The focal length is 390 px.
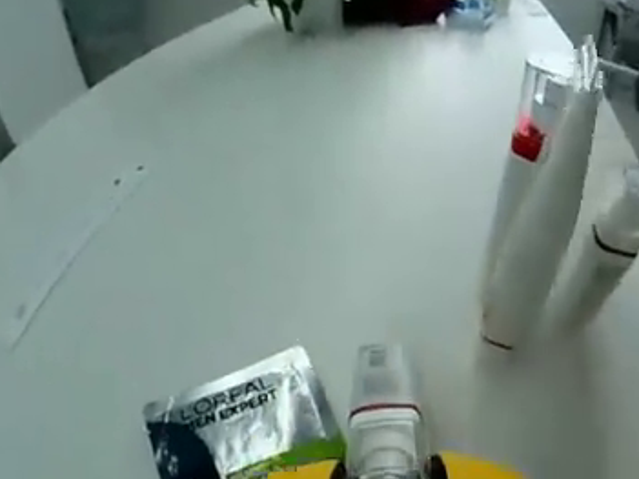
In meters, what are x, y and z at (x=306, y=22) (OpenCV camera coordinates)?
(-0.042, -0.510, 0.804)

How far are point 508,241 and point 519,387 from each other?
10.9 cm

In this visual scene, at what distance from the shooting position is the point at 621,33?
4.013 ft

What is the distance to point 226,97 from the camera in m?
0.574

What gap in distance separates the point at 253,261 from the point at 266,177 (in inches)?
4.52

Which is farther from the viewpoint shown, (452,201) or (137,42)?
(137,42)

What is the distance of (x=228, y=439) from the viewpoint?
0.665 ft

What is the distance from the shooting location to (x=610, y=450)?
0.154 m

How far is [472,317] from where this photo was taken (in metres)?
0.240

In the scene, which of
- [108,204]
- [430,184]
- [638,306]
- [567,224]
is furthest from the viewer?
[108,204]

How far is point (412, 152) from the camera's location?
389mm

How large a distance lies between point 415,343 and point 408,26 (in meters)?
0.811

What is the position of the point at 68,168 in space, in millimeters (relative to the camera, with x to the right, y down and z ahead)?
(-406, -124, 519)

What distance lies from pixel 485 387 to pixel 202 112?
20.61 inches

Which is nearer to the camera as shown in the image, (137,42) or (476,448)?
(476,448)

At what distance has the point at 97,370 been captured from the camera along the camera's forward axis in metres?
0.251

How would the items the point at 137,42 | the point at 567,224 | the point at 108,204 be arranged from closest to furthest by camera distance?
the point at 567,224
the point at 108,204
the point at 137,42

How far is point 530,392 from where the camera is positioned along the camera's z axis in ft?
0.640

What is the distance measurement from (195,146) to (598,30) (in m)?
2.296

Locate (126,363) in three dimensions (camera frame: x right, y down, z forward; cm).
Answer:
(-14.8, 8.8, 25.3)

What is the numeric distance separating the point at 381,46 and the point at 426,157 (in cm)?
41.8

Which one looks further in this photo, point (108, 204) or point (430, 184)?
point (108, 204)

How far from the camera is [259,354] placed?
24.6cm
